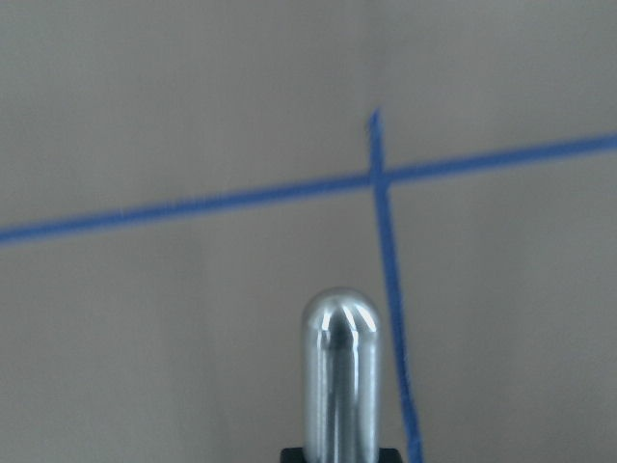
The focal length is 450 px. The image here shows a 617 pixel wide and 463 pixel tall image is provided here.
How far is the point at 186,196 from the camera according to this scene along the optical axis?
1.010 feet

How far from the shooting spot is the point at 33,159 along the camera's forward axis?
0.314 meters

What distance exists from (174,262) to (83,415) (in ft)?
0.401

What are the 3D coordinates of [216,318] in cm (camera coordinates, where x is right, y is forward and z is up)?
(-6.3, 30.4, -5.7)

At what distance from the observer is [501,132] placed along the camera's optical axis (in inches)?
11.79

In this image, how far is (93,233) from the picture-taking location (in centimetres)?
31.0

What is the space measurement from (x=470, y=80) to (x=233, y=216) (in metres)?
0.184

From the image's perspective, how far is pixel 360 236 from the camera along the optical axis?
30.2 centimetres

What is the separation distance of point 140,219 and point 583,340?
30.9 centimetres

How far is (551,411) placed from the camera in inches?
11.59

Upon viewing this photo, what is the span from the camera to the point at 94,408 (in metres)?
0.307

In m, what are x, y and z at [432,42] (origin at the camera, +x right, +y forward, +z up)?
(0.083, 0.302, 0.129)

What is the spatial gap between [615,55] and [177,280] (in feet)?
1.082

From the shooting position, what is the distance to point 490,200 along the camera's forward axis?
0.299 metres

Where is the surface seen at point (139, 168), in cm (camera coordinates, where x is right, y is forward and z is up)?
(-11.7, 31.0, 4.5)

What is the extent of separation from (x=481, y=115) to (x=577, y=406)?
0.203 metres

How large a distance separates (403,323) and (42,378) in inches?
9.86

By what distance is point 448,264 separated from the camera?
0.980 ft
